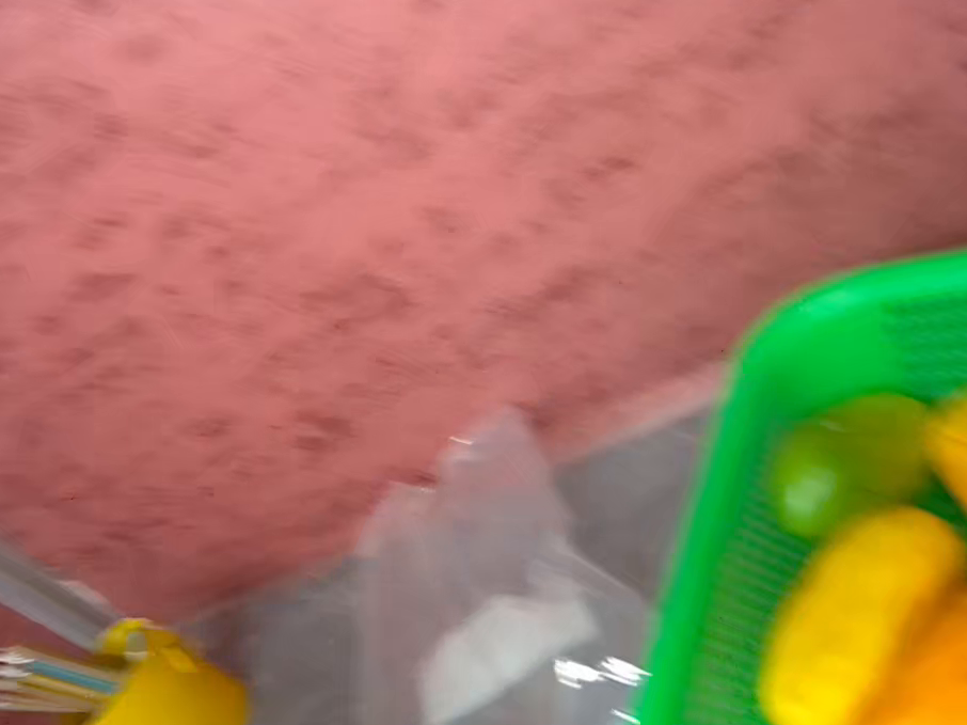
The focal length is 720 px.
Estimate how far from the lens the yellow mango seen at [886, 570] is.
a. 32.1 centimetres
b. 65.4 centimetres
a
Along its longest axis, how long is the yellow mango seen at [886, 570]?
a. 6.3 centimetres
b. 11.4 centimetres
b
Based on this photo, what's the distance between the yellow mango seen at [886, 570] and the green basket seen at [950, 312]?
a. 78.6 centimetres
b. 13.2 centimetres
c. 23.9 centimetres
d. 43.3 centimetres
b
